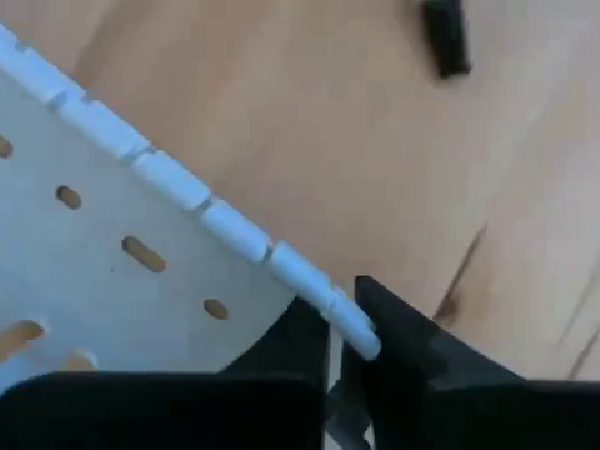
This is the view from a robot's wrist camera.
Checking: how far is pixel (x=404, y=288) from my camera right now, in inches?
About 5.1 inches
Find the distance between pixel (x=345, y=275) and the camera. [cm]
About 12.7 centimetres
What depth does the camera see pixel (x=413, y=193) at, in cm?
About 13.0 centimetres
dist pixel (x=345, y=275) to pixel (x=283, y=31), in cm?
About 7.7 centimetres
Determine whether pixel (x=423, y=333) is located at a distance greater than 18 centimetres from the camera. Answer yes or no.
No
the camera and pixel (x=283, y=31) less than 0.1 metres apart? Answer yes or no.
No
